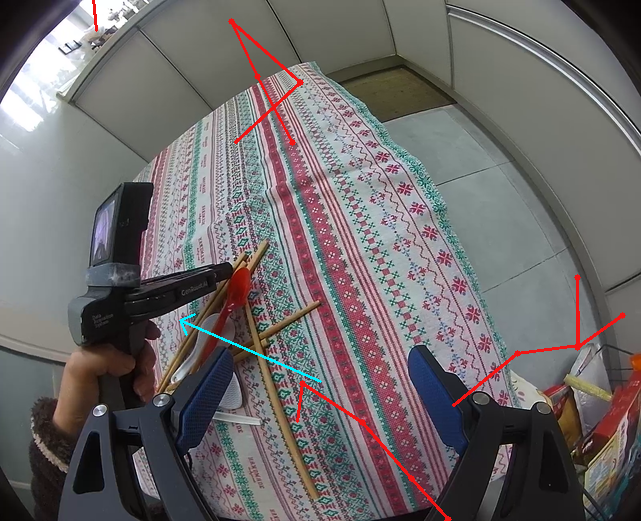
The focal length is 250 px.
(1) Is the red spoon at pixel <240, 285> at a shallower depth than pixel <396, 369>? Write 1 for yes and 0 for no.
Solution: 0
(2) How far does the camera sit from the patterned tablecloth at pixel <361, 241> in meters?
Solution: The patterned tablecloth at pixel <361, 241> sits about 0.238 metres away.
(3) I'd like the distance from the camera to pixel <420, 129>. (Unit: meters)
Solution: Close to 0.630 metres.
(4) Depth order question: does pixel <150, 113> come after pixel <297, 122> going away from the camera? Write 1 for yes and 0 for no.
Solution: 1
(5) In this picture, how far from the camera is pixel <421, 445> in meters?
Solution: It's 0.170 metres away.
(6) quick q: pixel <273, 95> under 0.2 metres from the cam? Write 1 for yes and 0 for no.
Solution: 0
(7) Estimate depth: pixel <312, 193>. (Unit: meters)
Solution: Roughly 0.272 metres from the viewpoint.
